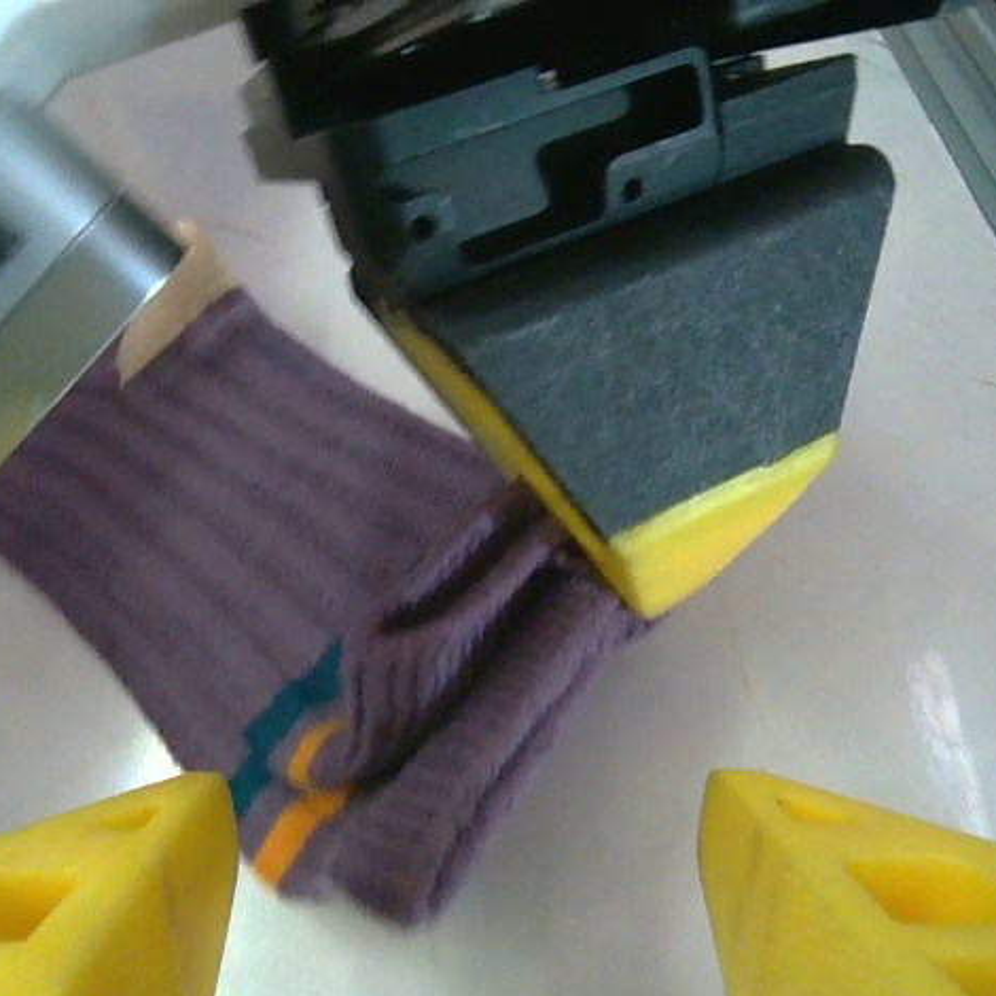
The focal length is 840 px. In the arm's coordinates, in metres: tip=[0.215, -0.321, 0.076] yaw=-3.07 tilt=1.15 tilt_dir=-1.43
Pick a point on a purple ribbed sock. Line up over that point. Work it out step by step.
Purple ribbed sock: pixel (340, 581)
Spot straight below the gripper: (526, 942)
Error right in the picture ≈ -0.037 m
Error up in the picture ≈ 0.074 m
Picture right, in the arm's axes = (cos(yaw), sin(yaw)) = (cos(-3.07), sin(-3.07)) = (-0.997, -0.072)
Picture up, in the arm's axes = (-sin(yaw), cos(yaw)) = (0.072, -0.997)
Move = error right × picture right + error up × picture up = -0.037 × (-0.997, -0.072) + 0.074 × (0.072, -0.997) = (0.042, -0.071) m
Goal = tip + move = (0.215, -0.321) + (0.042, -0.071) = (0.257, -0.392) m
Distance to move = √(0.042² + (-0.071)²) = 0.082 m
Already lined up (within 0.02 m)? 0.082 ≥ 0.02, so no
